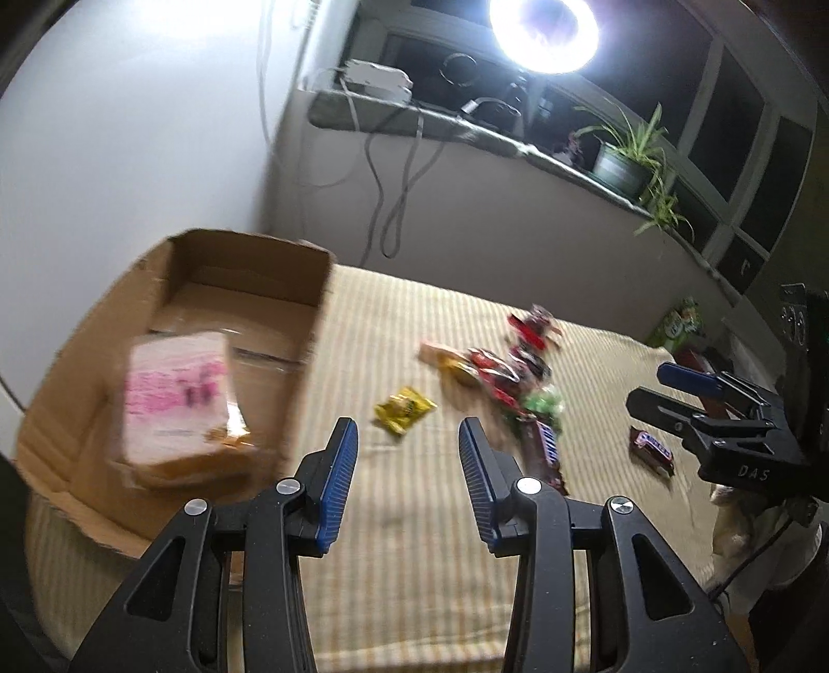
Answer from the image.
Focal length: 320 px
Query: Imagine looking back at the camera from the far side of the scene. Would the pink-and-white packet at (175, 404) be on your right or left compared to the potted plant?
Result: right
Query: If the box drawn around the potted plant is expanded until it covers the pink-and-white packet at (175, 404) too, which vertical edge of the box stays where it was, the right or left one?
Result: right
Query: If you swept your eyes up from the bottom edge of the picture, which of the pink-and-white packet at (175, 404) or the potted plant would you come to first?
Result: the pink-and-white packet
Query: If you rotated this photo by 180 degrees, would the potted plant be the higher of the two, compared with the yellow packet at (404, 408)?
Result: no
